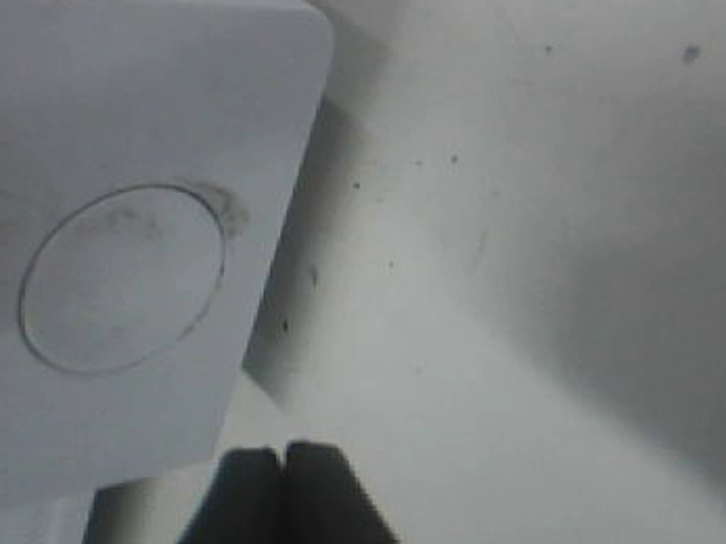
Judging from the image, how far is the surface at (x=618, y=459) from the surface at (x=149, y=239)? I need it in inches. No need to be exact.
3 inches.
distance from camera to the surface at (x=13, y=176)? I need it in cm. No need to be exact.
14 centimeters.
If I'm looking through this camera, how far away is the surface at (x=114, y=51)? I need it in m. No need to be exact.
0.14 meters.
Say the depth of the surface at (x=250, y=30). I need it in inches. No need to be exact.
6 inches.
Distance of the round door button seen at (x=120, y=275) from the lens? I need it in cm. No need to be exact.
16 centimeters.
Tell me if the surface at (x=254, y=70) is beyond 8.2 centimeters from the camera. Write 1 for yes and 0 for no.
1
